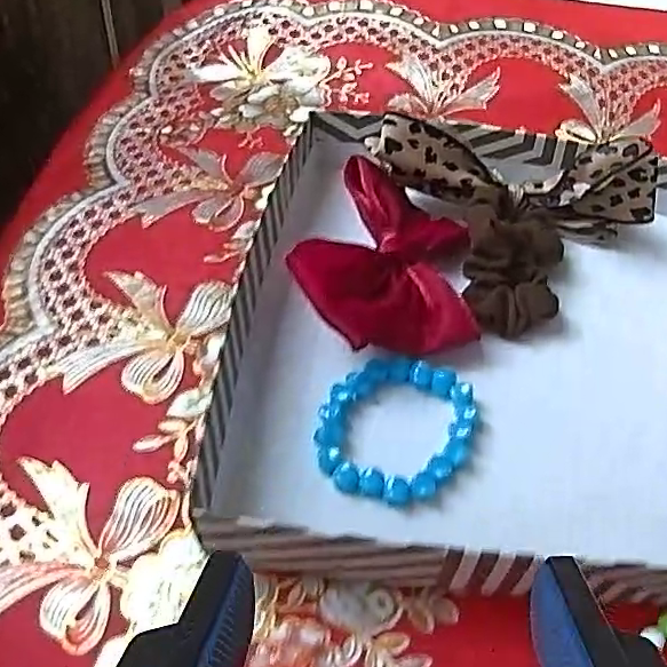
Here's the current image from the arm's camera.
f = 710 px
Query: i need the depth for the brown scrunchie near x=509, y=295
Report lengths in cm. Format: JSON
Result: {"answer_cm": 28.9}
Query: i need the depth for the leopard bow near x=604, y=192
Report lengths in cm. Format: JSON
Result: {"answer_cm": 32.4}
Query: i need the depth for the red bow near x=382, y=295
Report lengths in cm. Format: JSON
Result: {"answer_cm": 27.4}
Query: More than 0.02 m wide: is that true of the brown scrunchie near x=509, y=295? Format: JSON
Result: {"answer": true}
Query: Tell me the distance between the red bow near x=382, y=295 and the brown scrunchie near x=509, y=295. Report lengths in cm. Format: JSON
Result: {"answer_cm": 5.5}
